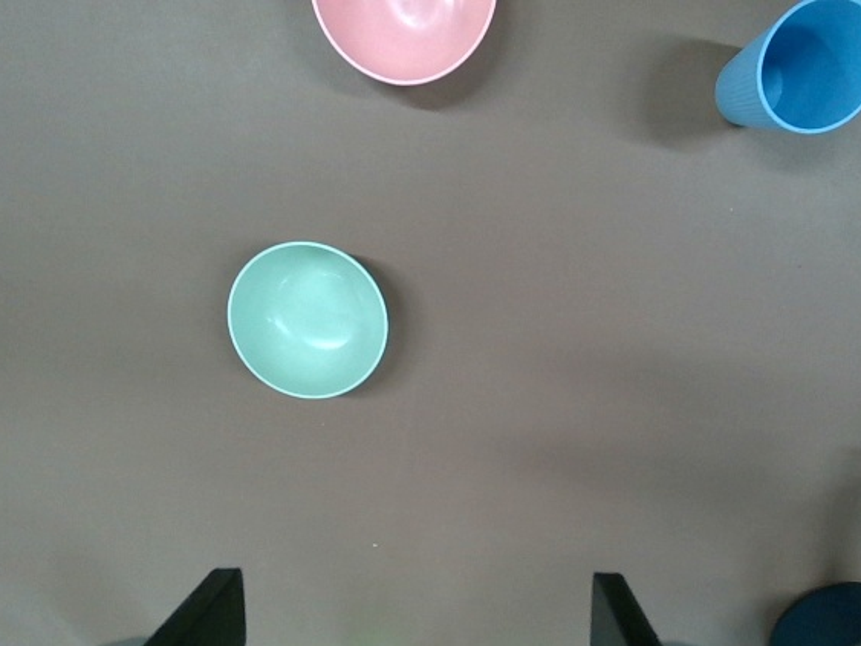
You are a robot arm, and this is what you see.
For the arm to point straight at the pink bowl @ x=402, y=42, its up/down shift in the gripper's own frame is 11.1 inches up.
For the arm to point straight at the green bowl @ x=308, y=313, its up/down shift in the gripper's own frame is 2.6 inches up.
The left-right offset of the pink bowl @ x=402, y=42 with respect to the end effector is 1.3 inches left.
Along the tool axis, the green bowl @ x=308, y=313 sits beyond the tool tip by 15.3 inches.
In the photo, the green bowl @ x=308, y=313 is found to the left of the gripper.
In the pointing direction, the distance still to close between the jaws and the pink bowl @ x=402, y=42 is 13.2 inches.
